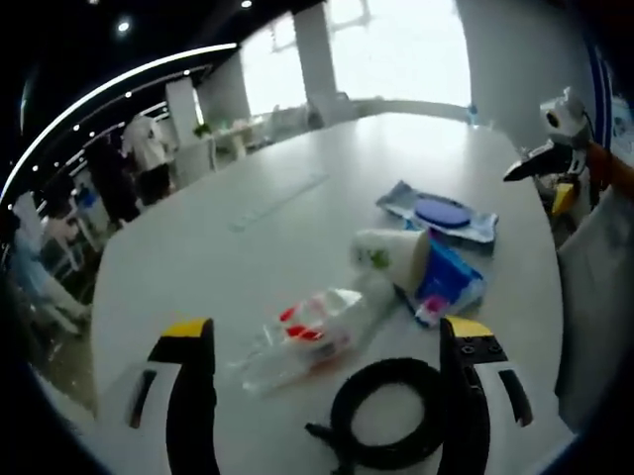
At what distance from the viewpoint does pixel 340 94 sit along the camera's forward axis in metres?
1.478

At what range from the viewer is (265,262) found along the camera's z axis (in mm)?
307

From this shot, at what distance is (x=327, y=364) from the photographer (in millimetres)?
174

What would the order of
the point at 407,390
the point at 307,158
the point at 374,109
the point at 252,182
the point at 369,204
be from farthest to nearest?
the point at 374,109, the point at 307,158, the point at 252,182, the point at 369,204, the point at 407,390

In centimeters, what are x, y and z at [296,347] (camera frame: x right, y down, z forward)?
(-2.3, 9.1, 14.7)

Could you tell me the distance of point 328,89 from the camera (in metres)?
2.441

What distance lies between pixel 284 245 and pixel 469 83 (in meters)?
2.327

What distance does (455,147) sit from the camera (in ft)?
2.220

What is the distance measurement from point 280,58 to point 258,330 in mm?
3907

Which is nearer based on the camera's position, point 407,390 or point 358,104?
point 407,390

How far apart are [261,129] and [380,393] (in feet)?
10.891

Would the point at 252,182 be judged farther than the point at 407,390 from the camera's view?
Yes

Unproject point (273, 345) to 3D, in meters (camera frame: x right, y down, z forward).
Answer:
(-0.041, 0.091, 0.147)

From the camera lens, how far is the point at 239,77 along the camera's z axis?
3309 millimetres

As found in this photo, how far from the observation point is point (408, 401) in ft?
0.422

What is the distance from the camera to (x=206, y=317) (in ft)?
0.761

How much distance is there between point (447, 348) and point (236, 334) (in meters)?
0.221

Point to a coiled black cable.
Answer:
(388, 413)

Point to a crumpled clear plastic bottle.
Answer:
(315, 332)
